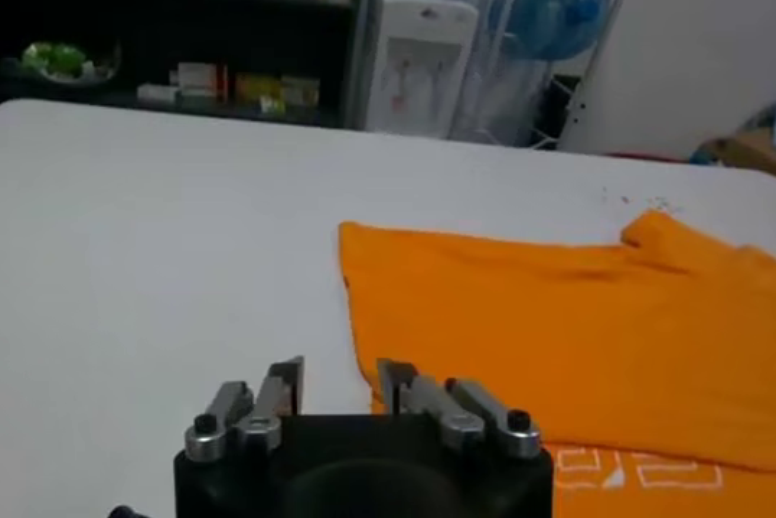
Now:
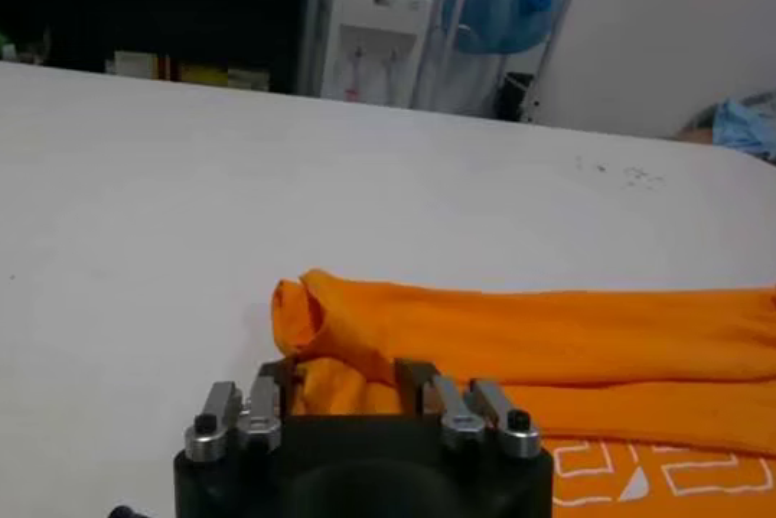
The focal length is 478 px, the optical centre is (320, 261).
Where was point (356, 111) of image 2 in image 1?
[405, 145]
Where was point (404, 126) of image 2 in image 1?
[446, 159]
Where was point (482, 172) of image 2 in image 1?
[513, 206]
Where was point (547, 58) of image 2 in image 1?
[595, 62]
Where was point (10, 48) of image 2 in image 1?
[89, 64]
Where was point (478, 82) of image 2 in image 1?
[523, 86]
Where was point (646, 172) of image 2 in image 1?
[667, 201]
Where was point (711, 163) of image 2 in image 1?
[736, 189]
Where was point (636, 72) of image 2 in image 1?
[690, 71]
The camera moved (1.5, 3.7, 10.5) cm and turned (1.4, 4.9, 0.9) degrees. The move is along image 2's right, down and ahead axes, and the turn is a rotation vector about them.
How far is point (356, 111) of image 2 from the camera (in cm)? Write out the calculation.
In image 1: (405, 145)
Lens distortion: small
With the camera's turn undone = (405, 145) rotated by (-1.4, -4.9, -0.9) degrees = (361, 158)
Shift in y = 158 - 111 = 47 px
Pixels from centre = 158 - 261 = -103 px
Depth = (focal length * move down - pixels from centre * move ahead) / shift = (478 * 3.7 - (-103) * 10.5) / 47 = (1768.6 - (-1081.5)) / 47 = 2850.1 / 47 = 60.6 cm
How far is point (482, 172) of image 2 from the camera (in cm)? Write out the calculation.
In image 1: (513, 206)
Lens distortion: small
With the camera's turn undone = (513, 206) rotated by (-1.4, -4.9, -0.9) degrees = (466, 217)
Shift in y = 217 - 172 = 45 px
Pixels from centre = 217 - 261 = -44 px
Depth = (focal length * move down - pixels from centre * move ahead) / shift = (478 * 3.7 - (-44) * 10.5) / 45 = (1768.6 - (-462)) / 45 = 2230.6 / 45 = 49.6 cm
